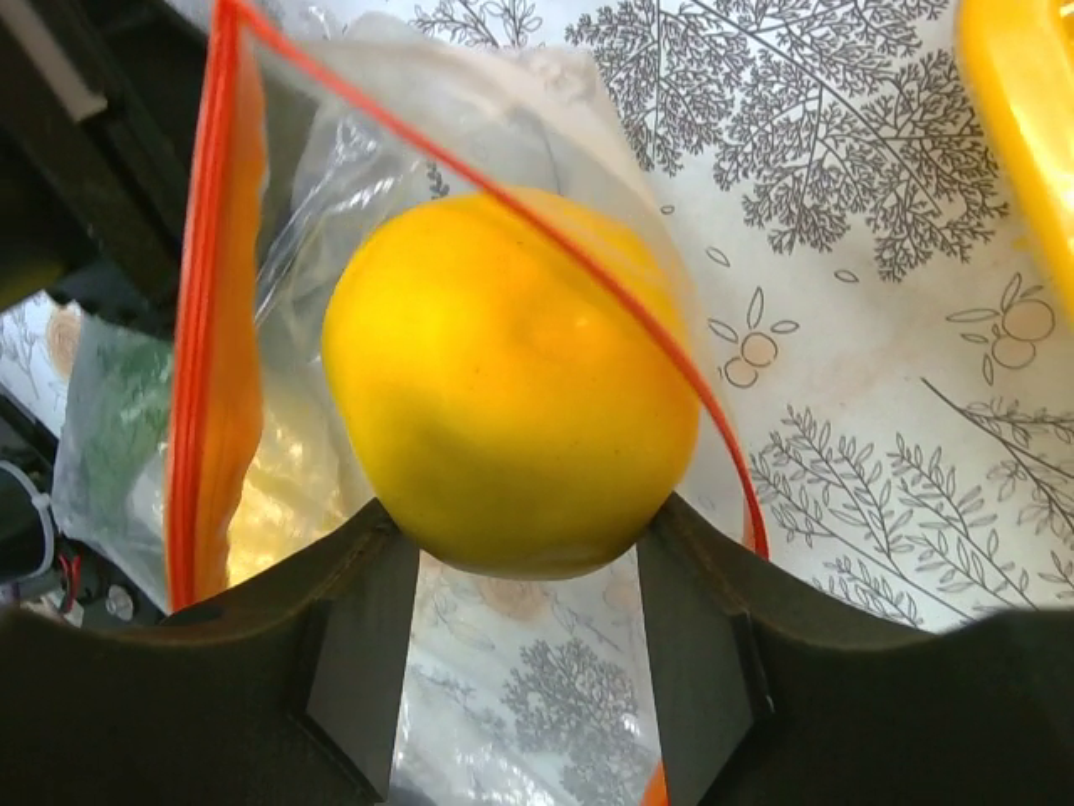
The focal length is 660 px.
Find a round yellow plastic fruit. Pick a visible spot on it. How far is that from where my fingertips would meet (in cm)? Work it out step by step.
Where the fingertips would meet: pixel (531, 495), depth ≈ 14.9 cm
Round yellow plastic fruit: pixel (524, 427), depth ≈ 10.0 cm
Forward = object depth - fingertip depth = 10.0 - 14.9 = -4.9 cm
Right of the fingertips ≈ -0.1 cm
Down from the fingertips ≈ -1.7 cm
Straight-line distance = sqrt(forward^2 + right^2 + down^2) = sqrt((-4.9)^2 + (-0.1)^2 + (-1.7)^2) = 5.2 cm
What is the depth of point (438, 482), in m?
0.104
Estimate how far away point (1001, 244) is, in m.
0.151
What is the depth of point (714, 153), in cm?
17.5
